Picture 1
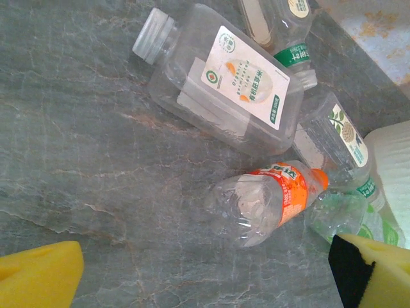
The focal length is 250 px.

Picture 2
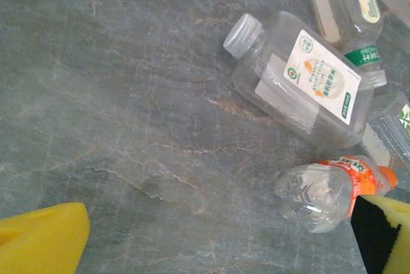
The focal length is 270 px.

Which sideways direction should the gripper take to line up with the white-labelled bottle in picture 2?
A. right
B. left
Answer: A.
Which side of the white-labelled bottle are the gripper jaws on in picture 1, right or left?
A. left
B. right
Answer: A.
